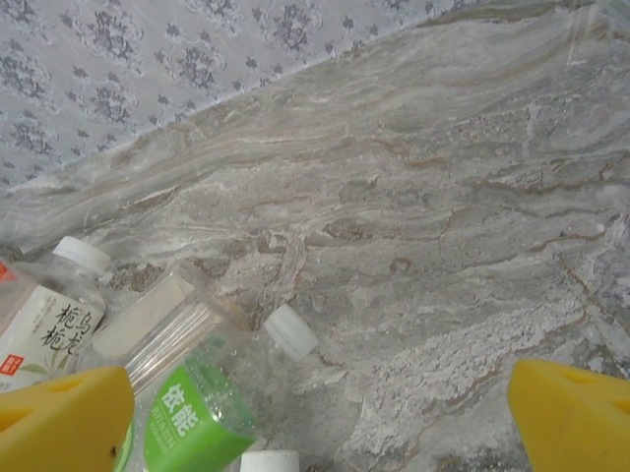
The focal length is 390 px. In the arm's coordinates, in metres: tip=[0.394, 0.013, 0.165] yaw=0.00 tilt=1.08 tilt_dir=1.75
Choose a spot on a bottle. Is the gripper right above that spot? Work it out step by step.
Bottle: at (215, 402)
Where the gripper would land: (407, 448)
Error right in the picture ≈ -0.088 m
Error up in the picture ≈ 0.019 m
Picture right, in the arm's axes = (cos(yaw), sin(yaw)) = (cos(0.00), sin(0.00)) = (1.000, 0.000)
Picture up, in the arm's axes = (-sin(yaw), cos(yaw)) = (0.000, 1.000)
Move = error right * picture right + error up * picture up = -0.088 * (1.000, 0.000) + 0.019 * (0.000, 1.000) = (-0.088, 0.019) m
Target = tip + move = (0.394, 0.013) + (-0.088, 0.019) = (0.306, 0.032) m
Length of the move = sqrt((-0.088)^2 + 0.019^2) = 0.090 m
Lined up (within 0.02 m)? 0.090 >= 0.02, so no
